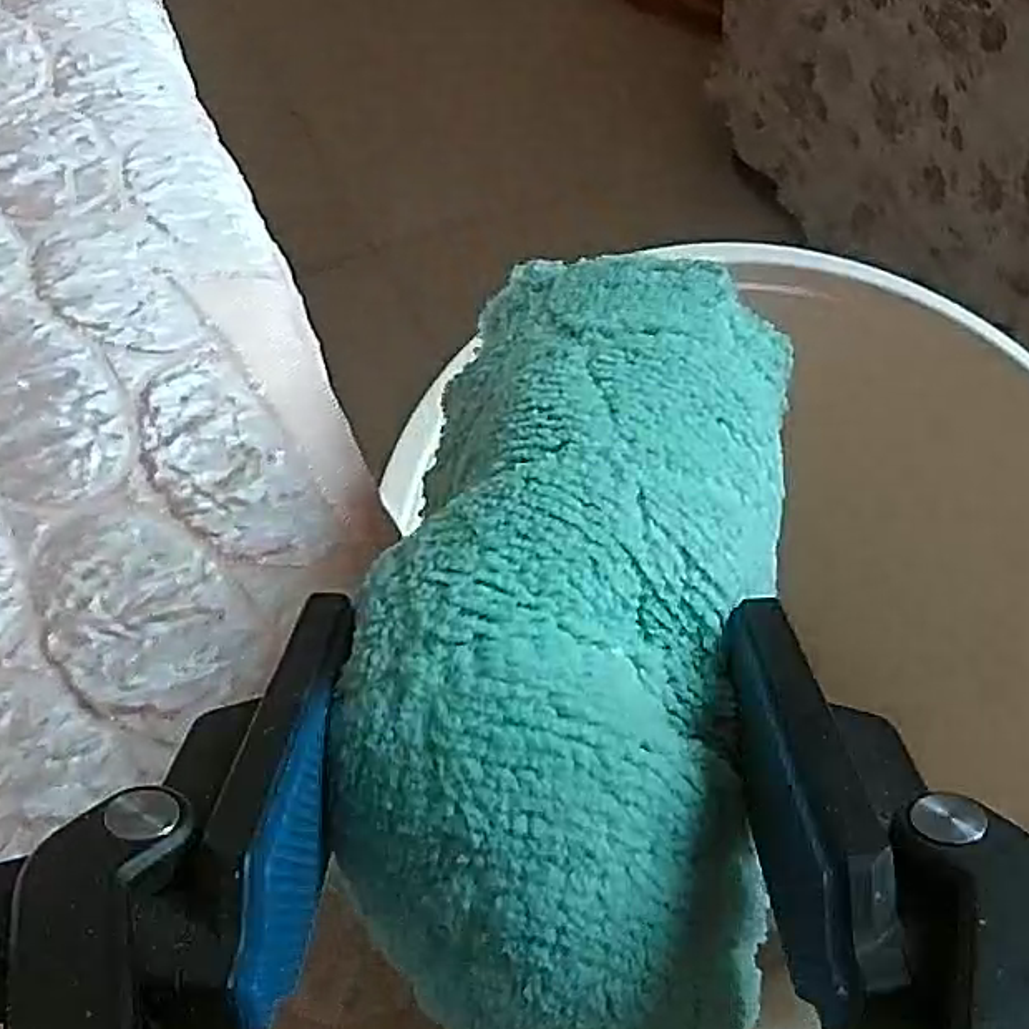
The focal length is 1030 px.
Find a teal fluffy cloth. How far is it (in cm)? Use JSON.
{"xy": [533, 792], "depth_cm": 8.9}
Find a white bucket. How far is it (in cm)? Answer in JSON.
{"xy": [985, 583], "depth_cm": 36.7}
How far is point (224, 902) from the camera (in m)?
0.067
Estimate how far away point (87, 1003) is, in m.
0.053
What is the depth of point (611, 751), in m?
0.093
